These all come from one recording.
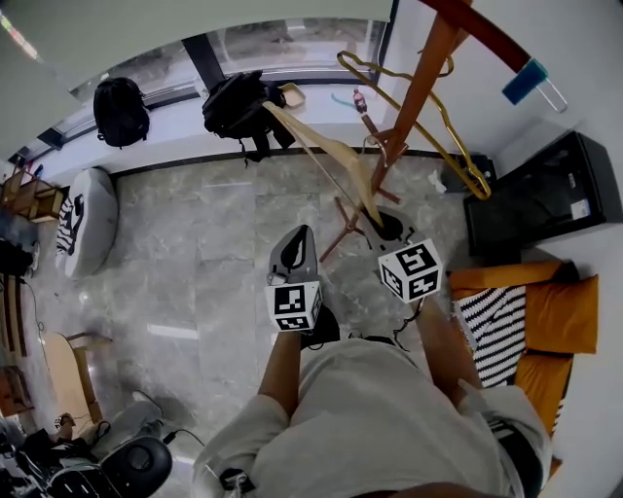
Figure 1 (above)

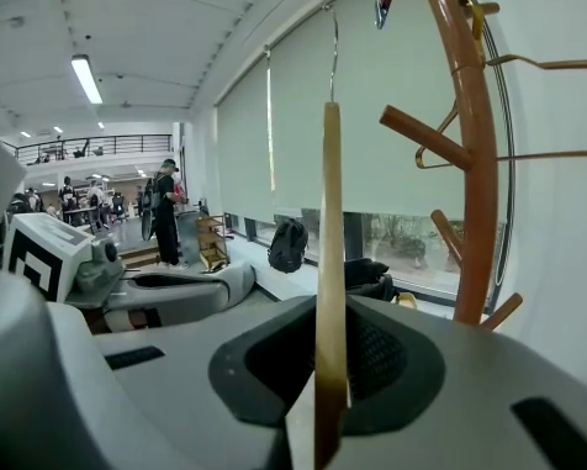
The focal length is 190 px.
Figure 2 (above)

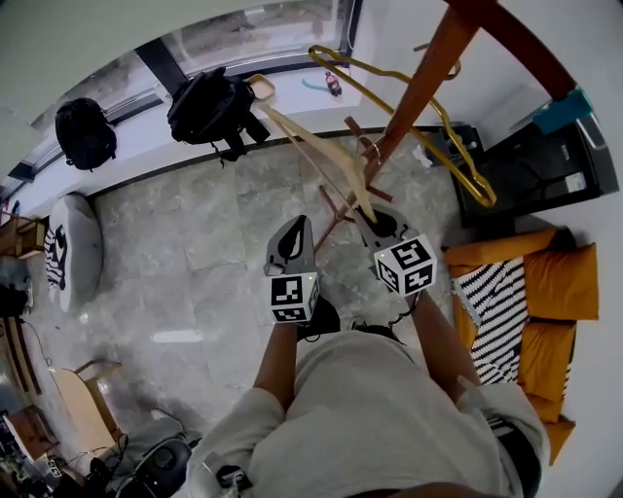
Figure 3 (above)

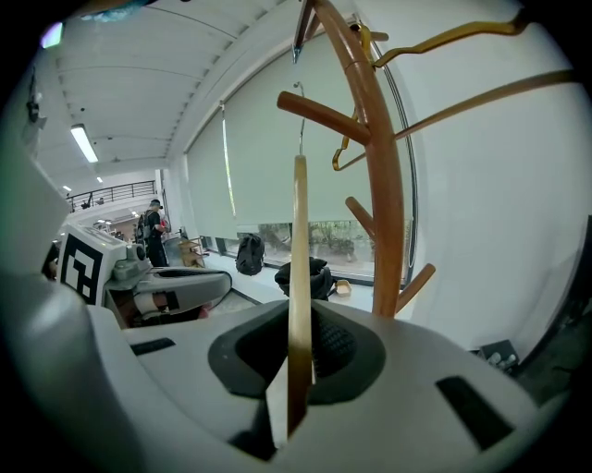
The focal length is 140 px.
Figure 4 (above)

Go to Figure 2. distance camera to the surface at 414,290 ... 3.4 feet
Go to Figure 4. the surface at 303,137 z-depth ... 2.9 feet
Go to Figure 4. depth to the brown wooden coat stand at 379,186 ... 0.4 feet
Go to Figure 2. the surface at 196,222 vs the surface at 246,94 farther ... The surface at 196,222
